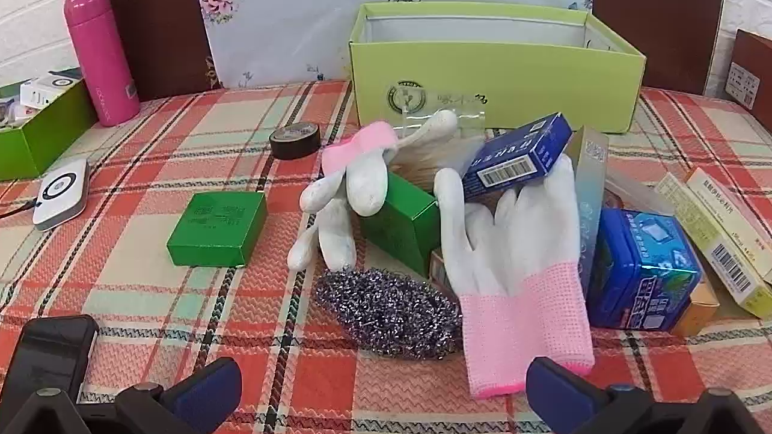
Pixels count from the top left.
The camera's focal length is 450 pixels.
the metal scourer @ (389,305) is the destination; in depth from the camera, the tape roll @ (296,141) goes closer
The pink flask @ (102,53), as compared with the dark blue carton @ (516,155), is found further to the left in the image.
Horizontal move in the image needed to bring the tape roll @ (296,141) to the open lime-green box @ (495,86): right.
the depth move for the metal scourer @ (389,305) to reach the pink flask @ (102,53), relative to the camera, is farther
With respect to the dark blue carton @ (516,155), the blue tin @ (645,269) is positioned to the right in the frame.
